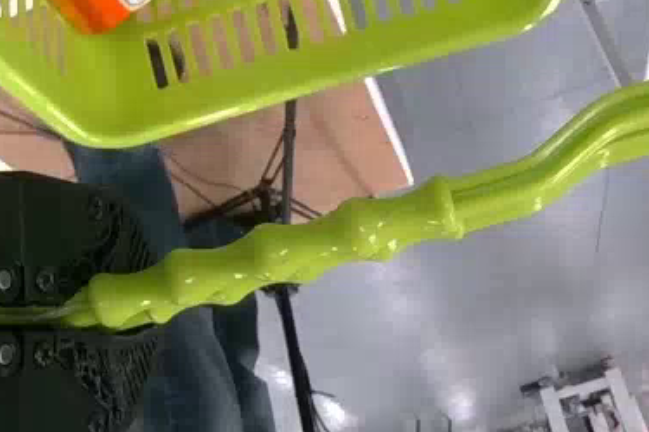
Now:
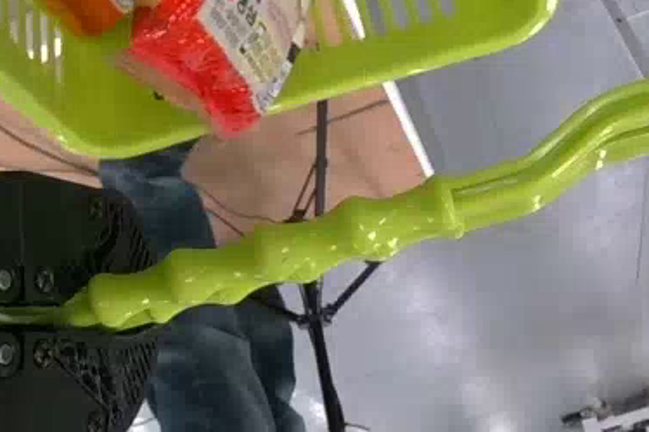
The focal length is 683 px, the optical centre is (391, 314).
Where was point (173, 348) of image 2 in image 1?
hidden
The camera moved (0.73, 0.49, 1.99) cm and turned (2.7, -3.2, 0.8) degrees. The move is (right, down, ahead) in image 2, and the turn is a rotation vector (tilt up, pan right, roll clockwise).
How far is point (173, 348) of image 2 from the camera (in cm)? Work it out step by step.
In image 1: hidden, so can't triangulate
Estimated depth ≈ 109.1 cm
